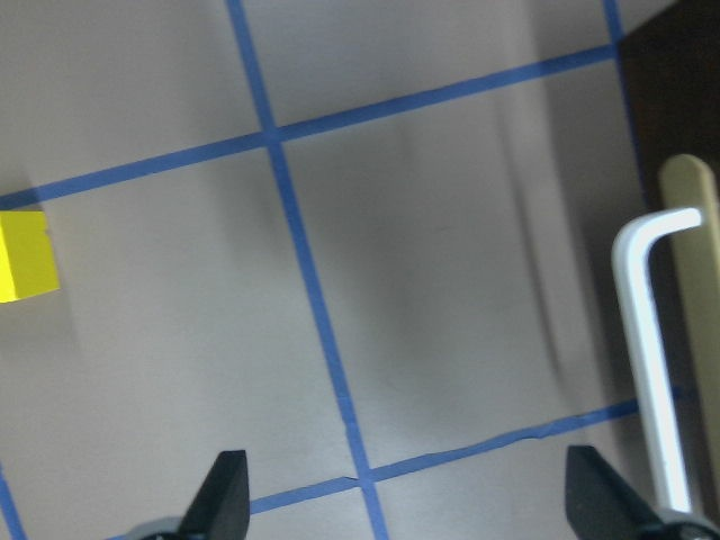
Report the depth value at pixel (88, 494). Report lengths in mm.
Approximately 358mm.
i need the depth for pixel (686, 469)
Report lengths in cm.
Approximately 38.4cm.
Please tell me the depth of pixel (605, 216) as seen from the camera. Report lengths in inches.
Approximately 14.3in.
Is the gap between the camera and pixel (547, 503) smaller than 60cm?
Yes.
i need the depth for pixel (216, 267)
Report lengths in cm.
Approximately 34.9cm.
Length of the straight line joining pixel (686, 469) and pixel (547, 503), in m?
Approximately 0.108m.
